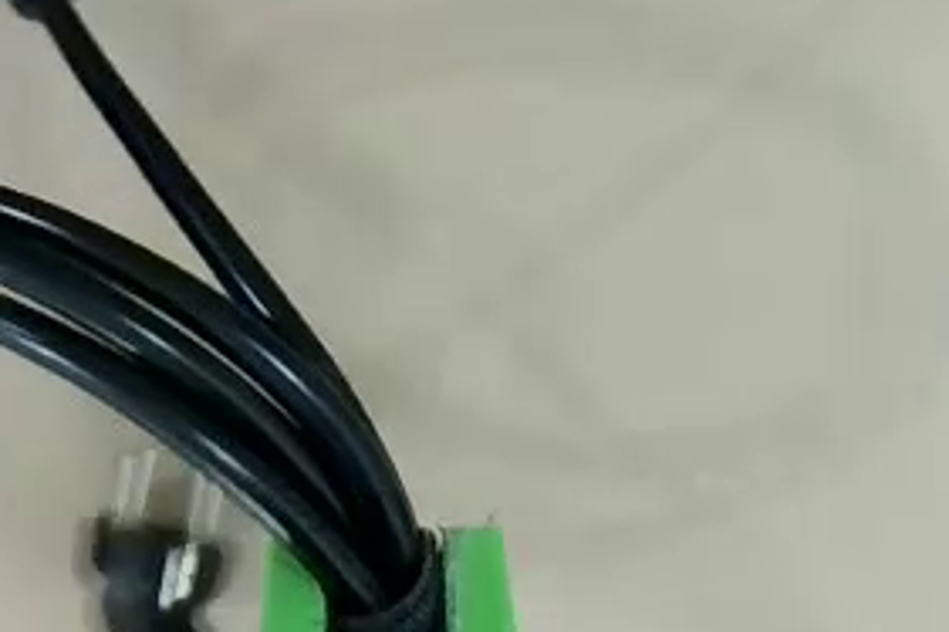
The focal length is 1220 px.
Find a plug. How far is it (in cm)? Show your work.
Position in the image: (160, 562)
Edge pixels: (96, 569), (224, 569)
Span in pixels = 224 - 96 = 128 px
Physical span ~ 3.2 cm
Depth = focal length * physical span / span in pixels = 1220 * 3.2 / 128 = 30.5 cm
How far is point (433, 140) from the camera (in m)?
0.269
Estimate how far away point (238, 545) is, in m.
0.304
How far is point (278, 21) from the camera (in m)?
0.264
